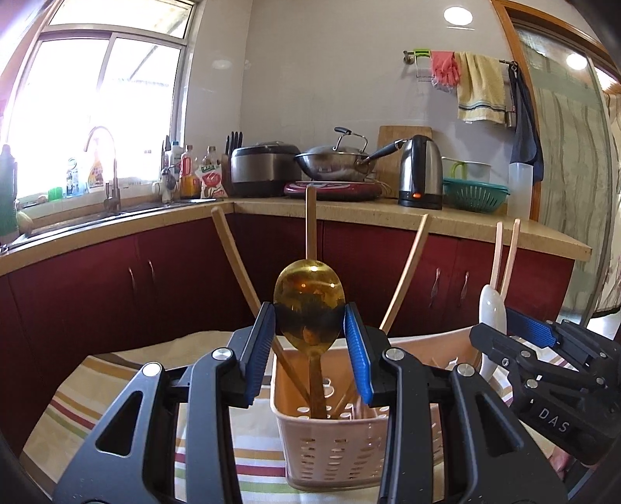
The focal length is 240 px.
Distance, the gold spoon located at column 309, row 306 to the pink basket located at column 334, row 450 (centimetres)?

Approximately 9.5 centimeters.

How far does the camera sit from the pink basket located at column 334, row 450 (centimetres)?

Approximately 10.6 centimeters.

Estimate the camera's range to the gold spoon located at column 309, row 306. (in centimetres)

Approximately 11.6 centimeters.

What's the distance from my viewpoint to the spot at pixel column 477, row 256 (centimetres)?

Approximately 46.0 centimeters.

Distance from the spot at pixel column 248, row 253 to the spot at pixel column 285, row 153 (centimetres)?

Approximately 43.1 centimeters.

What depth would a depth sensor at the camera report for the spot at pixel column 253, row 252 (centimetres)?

Approximately 81.9 centimeters.

